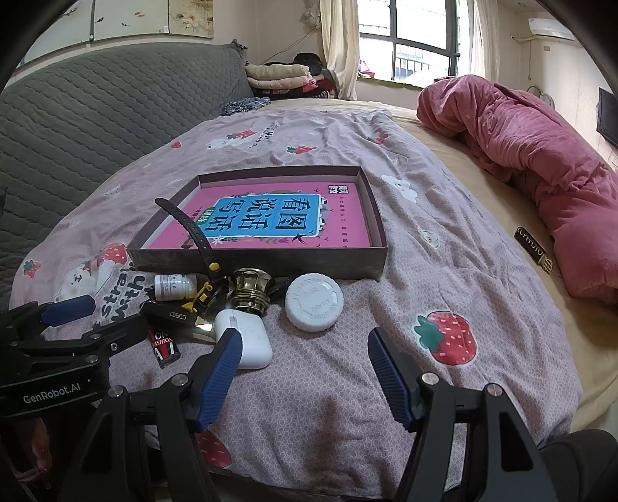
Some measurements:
Operator: distance from camera to the small white bottle at pixel (x=176, y=287)?
Robot: The camera is 0.219 m from the small white bottle at pixel (x=176, y=287).
Operator: Which of the shallow brown box at pixel (x=255, y=260) or the point at (x=236, y=458) is the shorter distance from the camera?
Robot: The point at (x=236, y=458) is closer to the camera.
Operator: Measure the small white bottle at pixel (x=176, y=287) to the white round cap at pixel (x=314, y=307), straight line.
Robot: Estimated: 0.144 m.
Operator: What depth does the camera see the white earbud case at pixel (x=247, y=340) at?
Robot: Its depth is about 0.174 m.
Operator: Need depth of the red tube at pixel (x=164, y=348) from the camera.
Robot: Depth: 0.180 m.
Operator: The point at (x=125, y=139) vs the white round cap at pixel (x=314, y=307): is the first one farther from the camera?
Robot: Yes
Operator: Tell me which of the point at (x=165, y=108) and the brass knob at pixel (x=251, y=292) sits nearer to the lens.
Robot: The brass knob at pixel (x=251, y=292), it seems.
Operator: Is the point at (x=357, y=263) further away from the camera than the point at (x=341, y=185)?
Robot: No
